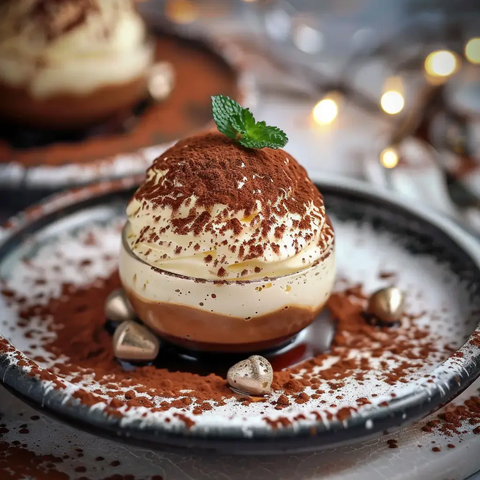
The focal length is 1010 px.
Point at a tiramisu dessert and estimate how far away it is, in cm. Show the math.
Position in the image: (227, 239)
Opposite edges: (225, 351), (233, 101)
Apparent span = √((233 - 225)² + (351 - 101)²) = 250 px
Actual span ≈ 9.7 cm
Depth = focal length · actual span / apparent span = 1010 · 9.7 / 250 = 39.2 cm
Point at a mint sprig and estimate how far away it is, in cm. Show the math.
Position in the image: (244, 125)
Opposite edges: (212, 105), (281, 146)
Apparent span = √((281 - 212)² + (146 - 105)²) = 80 px
Actual span ≈ 3.3 cm
Depth = focal length · actual span / apparent span = 1010 · 3.3 / 80 = 41.7 cm
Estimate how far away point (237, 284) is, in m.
0.38
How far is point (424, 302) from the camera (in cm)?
44.3
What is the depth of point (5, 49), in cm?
58.2
